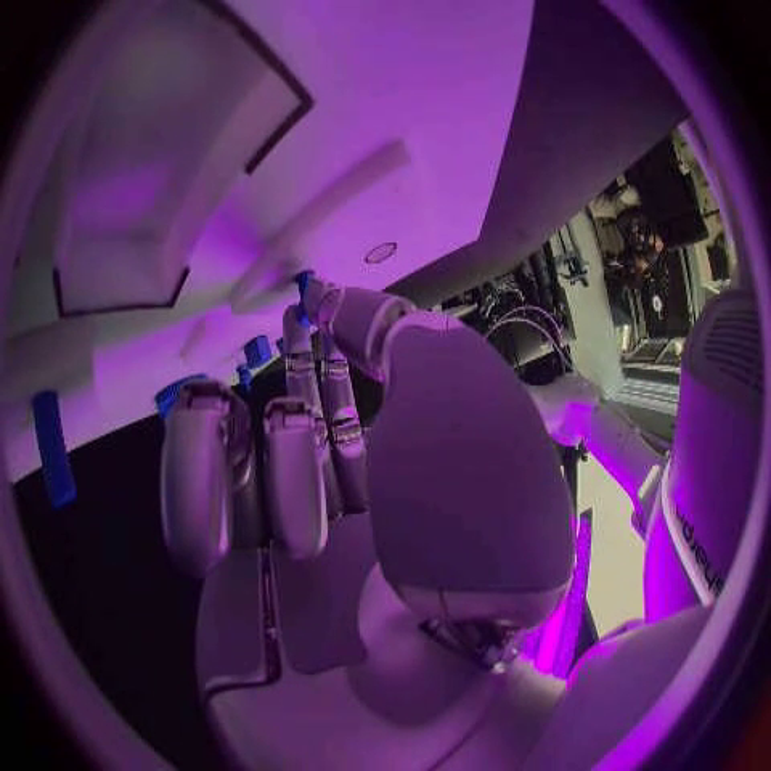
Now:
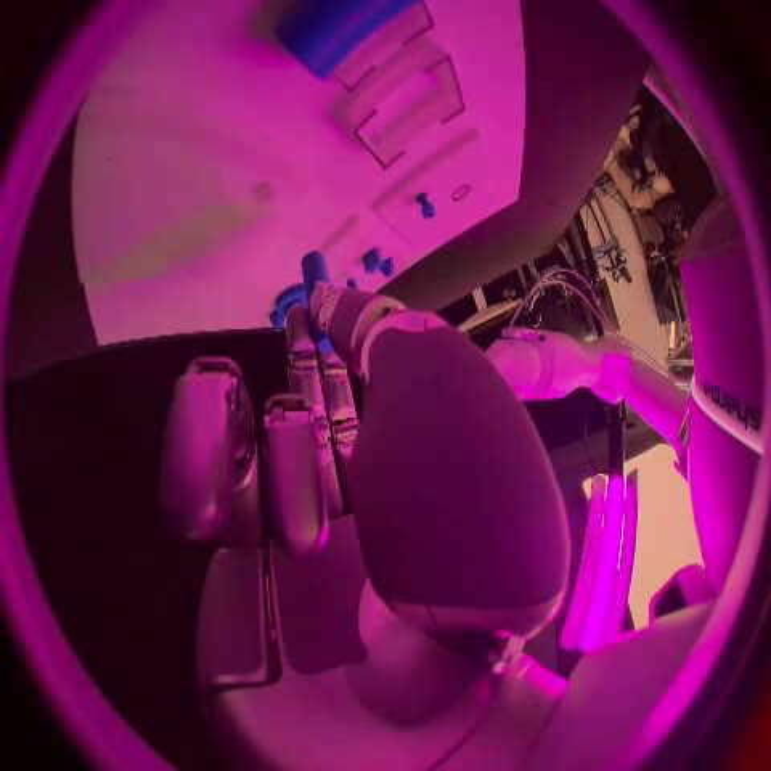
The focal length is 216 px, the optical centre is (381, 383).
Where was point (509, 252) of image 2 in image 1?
[463, 281]
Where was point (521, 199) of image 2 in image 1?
[481, 238]
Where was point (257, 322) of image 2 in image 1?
[150, 414]
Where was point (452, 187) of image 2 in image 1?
[360, 250]
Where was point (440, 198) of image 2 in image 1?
[343, 266]
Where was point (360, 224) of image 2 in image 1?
[218, 328]
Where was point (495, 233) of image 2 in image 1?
[444, 272]
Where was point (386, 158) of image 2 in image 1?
[163, 299]
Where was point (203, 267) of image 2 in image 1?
out of view
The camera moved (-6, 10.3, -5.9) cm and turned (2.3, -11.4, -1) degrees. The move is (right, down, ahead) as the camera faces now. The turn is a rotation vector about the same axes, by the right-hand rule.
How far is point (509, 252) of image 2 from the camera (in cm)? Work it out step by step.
In image 1: (463, 281)
Lens distortion: too large to triangulate
Depth ≈ 42.7 cm
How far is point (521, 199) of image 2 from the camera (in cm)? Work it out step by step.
In image 1: (481, 238)
Lens distortion: too large to triangulate
Depth ≈ 23.5 cm
